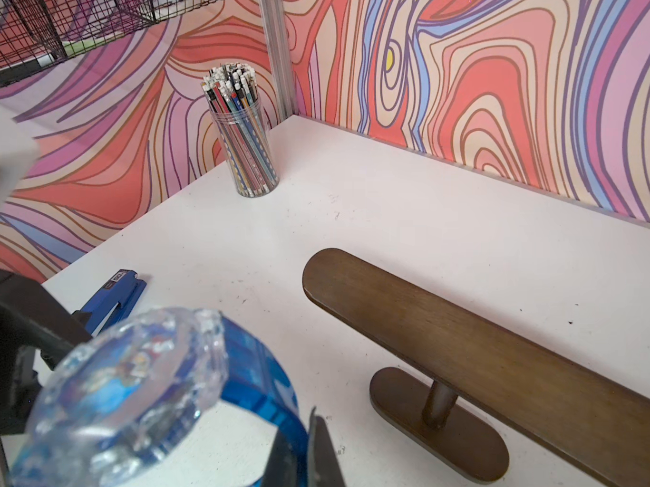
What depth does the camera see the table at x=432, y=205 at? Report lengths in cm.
About 52.4 cm.
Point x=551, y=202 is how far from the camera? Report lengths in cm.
About 50.0 cm.
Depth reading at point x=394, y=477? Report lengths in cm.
About 28.8 cm.
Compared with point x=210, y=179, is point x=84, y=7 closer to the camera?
Yep.
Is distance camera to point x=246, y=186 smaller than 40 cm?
Nope.
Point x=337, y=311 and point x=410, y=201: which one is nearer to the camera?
Point x=337, y=311.
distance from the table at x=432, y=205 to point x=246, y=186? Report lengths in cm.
About 32.0 cm.
